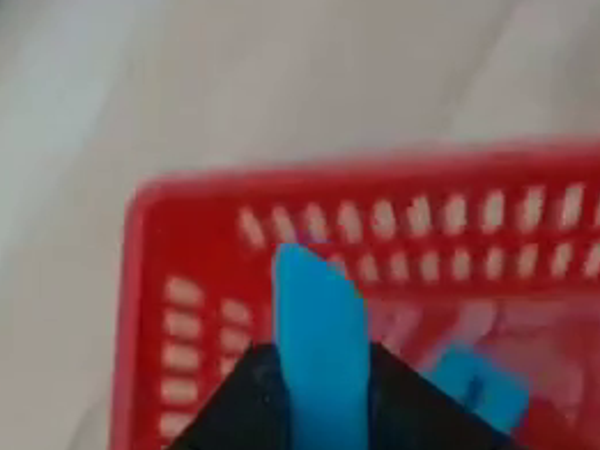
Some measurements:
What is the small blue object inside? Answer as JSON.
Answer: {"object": "small blue object", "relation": "in", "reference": "red basket"}
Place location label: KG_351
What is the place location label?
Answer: The place location label is KG_351.
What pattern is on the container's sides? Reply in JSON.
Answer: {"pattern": "rows of slots"}
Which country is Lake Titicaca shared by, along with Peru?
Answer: Bolivia
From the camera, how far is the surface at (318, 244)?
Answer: That's 6.5 inches.
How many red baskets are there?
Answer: There is one red basket.
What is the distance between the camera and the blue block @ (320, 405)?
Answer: Somewhere near 3.6 inches.
